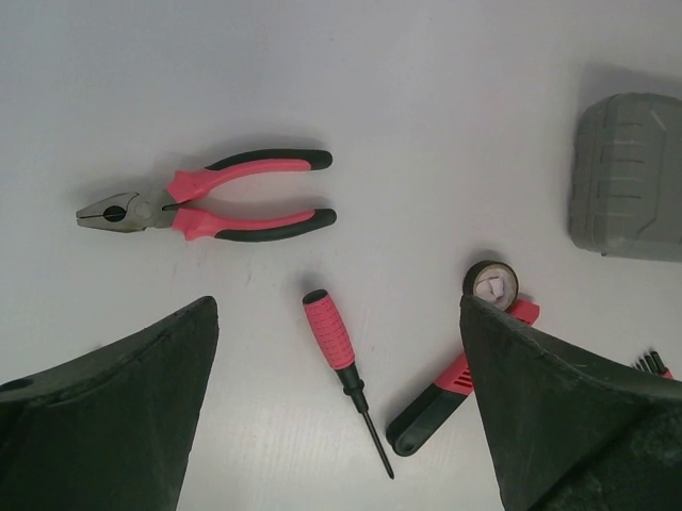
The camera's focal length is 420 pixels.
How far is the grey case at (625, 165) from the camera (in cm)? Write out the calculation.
True size ≈ 12.1 cm
Endpoints: (625, 94), (625, 257)
Size in pixels = 257 − 94 = 163 px
Depth = focal length × true size ÷ size in pixels = 420 × 12.1 ÷ 163 = 31.2 cm
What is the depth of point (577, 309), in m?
0.350
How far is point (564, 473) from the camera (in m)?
0.080
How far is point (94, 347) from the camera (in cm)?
26.7
